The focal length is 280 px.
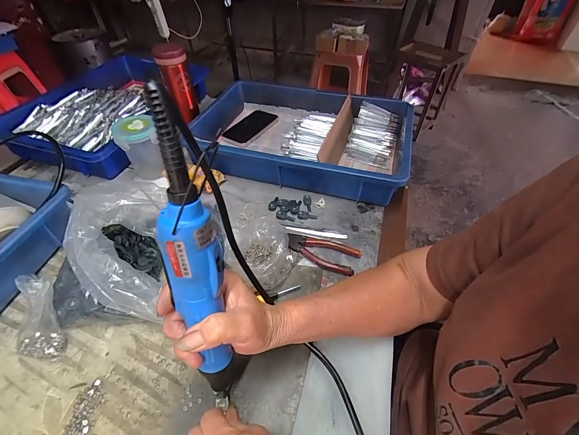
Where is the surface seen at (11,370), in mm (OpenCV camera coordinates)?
(-327, 180, 328)

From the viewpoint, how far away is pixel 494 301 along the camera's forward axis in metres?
0.217

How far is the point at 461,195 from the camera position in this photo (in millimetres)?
1308

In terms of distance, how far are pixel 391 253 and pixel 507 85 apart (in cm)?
199.3

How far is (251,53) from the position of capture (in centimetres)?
211.0

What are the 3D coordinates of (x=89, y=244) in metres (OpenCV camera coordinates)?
(-0.255, 0.035, 0.356)

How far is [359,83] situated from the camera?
152.1 cm

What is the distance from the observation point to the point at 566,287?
0.174 metres

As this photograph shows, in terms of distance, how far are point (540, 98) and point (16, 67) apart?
284.5 centimetres

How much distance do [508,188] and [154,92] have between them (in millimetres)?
1598

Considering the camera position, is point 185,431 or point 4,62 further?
point 4,62

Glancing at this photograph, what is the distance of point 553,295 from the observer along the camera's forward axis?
0.181 metres

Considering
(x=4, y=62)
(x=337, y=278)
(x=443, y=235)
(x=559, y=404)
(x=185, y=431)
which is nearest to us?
(x=559, y=404)

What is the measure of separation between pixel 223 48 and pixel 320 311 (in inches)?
89.20

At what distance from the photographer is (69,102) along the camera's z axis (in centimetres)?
62.7

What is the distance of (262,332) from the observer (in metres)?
0.240

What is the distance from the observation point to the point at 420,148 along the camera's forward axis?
1.500m

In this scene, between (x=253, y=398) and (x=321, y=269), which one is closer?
(x=253, y=398)

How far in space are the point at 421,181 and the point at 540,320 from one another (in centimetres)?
130.5

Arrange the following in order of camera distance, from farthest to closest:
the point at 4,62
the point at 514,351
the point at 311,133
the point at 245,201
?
the point at 4,62, the point at 311,133, the point at 245,201, the point at 514,351

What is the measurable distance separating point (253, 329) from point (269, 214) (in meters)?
0.287

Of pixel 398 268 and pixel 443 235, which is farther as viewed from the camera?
pixel 443 235

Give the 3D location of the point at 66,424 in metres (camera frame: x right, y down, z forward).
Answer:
(-0.234, 0.218, 0.294)
